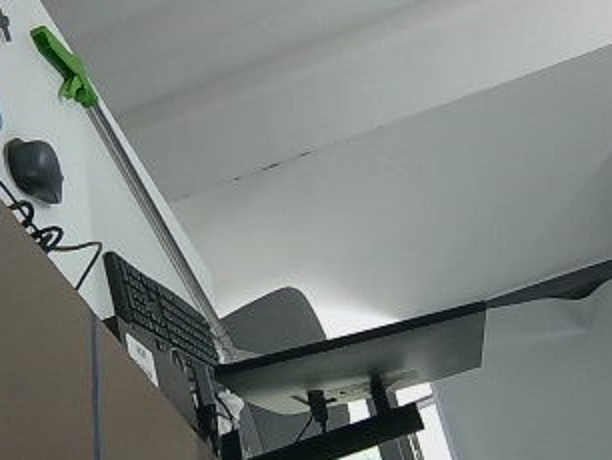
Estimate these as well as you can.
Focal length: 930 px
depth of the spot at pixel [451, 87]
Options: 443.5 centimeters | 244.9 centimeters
244.9 centimeters
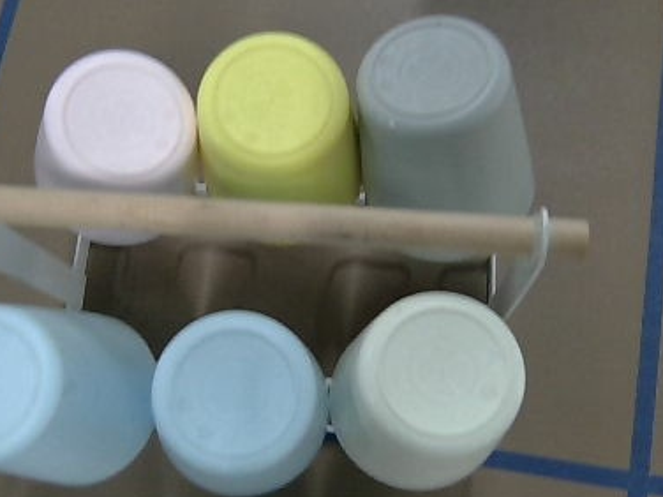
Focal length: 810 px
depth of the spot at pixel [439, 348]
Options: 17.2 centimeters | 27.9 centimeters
27.9 centimeters
